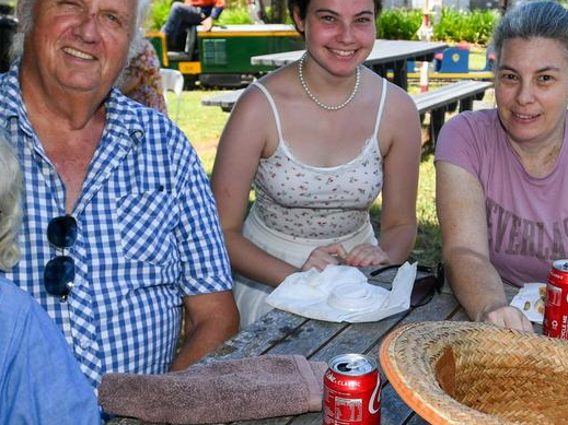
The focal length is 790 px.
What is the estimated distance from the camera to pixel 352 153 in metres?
3.12

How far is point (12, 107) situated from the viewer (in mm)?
2326

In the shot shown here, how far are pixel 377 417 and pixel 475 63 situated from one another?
57.2 feet

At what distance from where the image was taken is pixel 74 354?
7.28 ft

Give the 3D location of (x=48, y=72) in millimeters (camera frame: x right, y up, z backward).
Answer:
(-680, 402, -2362)

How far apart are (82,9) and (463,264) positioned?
1354 mm

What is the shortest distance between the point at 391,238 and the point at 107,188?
49.0 inches

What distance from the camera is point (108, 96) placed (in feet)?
8.24

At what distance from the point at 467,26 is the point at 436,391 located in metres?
21.4

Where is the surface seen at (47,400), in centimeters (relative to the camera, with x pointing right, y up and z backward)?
(-52, -42, -174)

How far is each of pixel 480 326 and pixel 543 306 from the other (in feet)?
2.29

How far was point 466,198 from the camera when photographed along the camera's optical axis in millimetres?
2518

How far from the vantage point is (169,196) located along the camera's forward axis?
7.75 feet

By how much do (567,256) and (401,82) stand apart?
746 cm

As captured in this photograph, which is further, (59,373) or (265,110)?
(265,110)

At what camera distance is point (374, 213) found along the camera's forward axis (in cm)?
654

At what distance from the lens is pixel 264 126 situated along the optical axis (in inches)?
121

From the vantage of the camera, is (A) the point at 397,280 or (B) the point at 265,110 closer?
(A) the point at 397,280

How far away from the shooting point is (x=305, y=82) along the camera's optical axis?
3.16 meters

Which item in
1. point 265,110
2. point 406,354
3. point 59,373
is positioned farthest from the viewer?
point 265,110

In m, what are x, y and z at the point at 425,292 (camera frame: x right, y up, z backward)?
(0.43, -0.25, -2.39)

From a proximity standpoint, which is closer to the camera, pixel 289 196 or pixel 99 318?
pixel 99 318

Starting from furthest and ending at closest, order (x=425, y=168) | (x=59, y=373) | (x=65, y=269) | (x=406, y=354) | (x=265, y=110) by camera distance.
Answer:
(x=425, y=168) > (x=265, y=110) > (x=65, y=269) > (x=59, y=373) > (x=406, y=354)
